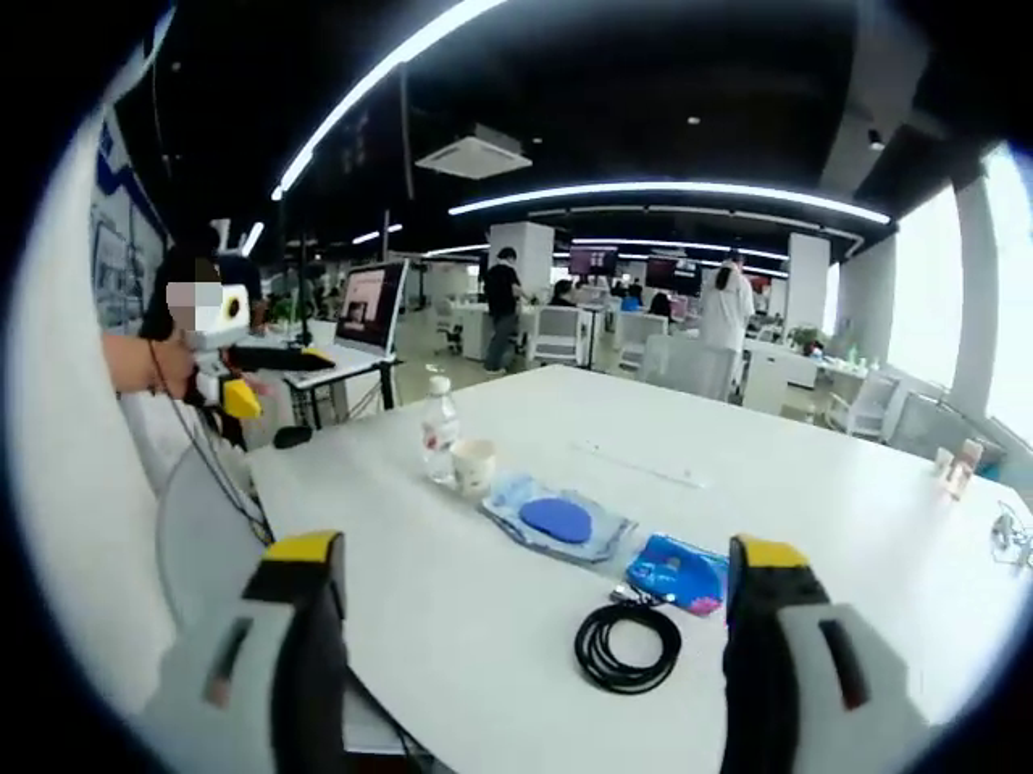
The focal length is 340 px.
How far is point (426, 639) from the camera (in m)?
0.262
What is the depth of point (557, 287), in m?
3.262
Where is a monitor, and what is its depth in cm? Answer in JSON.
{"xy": [375, 286], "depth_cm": 81.1}
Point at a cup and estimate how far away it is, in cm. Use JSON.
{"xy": [472, 455], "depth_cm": 50.3}
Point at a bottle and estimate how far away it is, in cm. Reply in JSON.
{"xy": [439, 415], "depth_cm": 51.0}
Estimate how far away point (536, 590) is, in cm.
34.0
